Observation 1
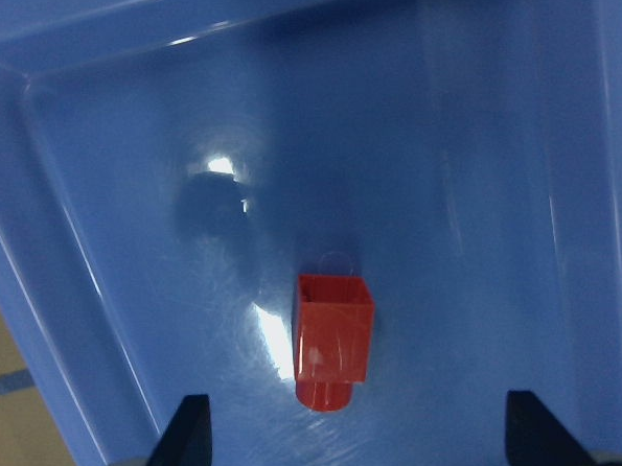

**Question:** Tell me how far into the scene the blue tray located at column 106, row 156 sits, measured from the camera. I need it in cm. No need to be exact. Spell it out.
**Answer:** twenty-one centimetres

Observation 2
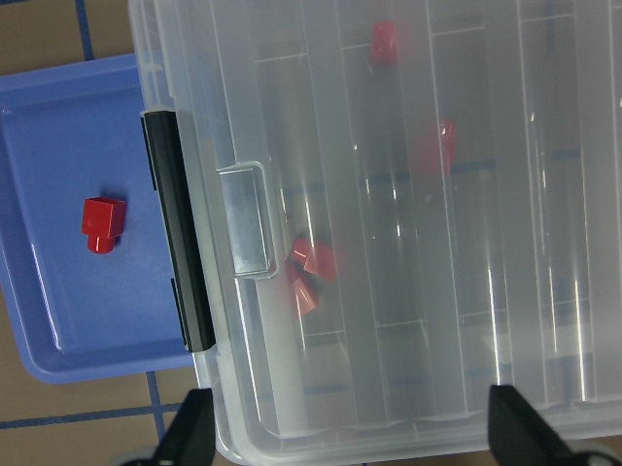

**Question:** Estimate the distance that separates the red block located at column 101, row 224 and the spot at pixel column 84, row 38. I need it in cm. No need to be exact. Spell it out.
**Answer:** nineteen centimetres

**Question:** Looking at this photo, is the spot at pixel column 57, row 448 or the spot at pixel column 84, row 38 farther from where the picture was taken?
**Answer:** the spot at pixel column 57, row 448

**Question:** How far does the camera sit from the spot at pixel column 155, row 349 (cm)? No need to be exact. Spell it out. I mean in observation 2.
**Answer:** fifty-one centimetres

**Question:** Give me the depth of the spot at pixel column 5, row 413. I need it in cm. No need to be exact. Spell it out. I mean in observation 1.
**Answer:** twenty-four centimetres

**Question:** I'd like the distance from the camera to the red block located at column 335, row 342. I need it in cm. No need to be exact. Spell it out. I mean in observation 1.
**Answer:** twenty-one centimetres

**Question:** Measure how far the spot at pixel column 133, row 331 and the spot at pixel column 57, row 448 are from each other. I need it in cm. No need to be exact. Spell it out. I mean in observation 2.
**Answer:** eighteen centimetres

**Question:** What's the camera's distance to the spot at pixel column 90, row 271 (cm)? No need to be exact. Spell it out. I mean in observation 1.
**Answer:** twenty-two centimetres

